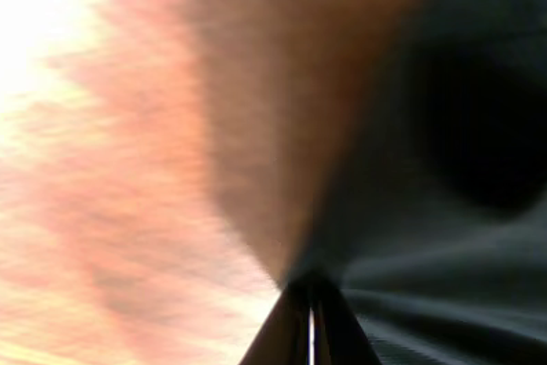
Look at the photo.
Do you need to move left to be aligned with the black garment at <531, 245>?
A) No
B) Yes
A
